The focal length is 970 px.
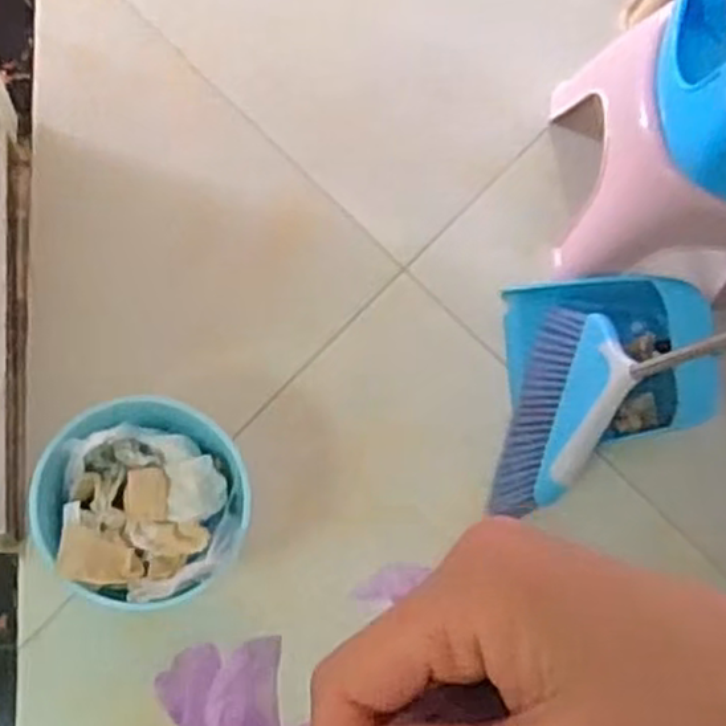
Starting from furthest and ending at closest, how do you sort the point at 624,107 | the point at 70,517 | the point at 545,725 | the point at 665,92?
the point at 624,107 > the point at 665,92 > the point at 70,517 > the point at 545,725

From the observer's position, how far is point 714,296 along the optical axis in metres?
1.357

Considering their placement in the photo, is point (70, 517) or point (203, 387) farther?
point (203, 387)

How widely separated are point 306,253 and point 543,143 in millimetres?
364

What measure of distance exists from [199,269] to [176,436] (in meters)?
0.355

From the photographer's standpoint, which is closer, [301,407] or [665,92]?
[665,92]

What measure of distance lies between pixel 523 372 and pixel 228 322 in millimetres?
406

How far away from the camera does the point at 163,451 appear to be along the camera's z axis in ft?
3.450

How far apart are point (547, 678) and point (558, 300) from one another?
117.1cm

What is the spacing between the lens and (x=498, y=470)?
1.296 m

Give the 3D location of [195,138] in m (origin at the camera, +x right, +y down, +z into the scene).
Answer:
(-0.233, -0.307, 1.377)

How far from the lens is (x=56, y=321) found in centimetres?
129.2

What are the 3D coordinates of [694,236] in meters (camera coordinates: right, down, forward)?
(0.430, -0.160, 1.298)

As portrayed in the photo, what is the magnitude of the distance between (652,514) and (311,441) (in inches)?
19.33

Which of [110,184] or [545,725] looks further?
[110,184]

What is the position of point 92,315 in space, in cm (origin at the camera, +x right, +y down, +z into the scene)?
(-36.5, -6.1, 130.9)

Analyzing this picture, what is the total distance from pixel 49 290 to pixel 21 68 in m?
0.299

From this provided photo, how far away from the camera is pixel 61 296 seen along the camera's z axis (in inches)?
51.27

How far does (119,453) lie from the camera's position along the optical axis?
41.05 inches

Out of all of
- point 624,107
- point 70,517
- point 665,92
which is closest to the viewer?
point 70,517

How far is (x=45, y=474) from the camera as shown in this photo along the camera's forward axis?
3.256ft

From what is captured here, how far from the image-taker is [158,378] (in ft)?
4.275

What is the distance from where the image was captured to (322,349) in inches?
51.63
